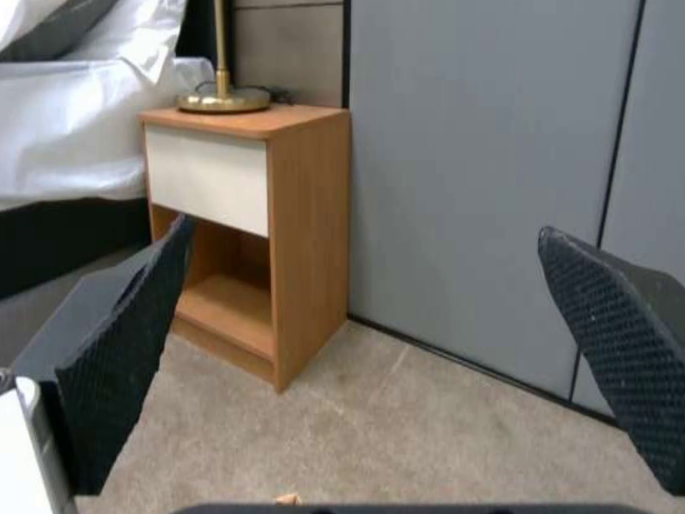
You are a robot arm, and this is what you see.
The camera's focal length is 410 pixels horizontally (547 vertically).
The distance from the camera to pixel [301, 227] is 0.847 m.
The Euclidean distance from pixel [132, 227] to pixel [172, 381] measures 0.312 m.
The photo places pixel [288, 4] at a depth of 0.976 m.
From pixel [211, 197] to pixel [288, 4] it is 0.422 m.
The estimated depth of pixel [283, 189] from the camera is 0.774 m.
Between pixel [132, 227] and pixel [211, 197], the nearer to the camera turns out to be pixel [211, 197].
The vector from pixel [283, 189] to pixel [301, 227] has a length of 0.093 m.
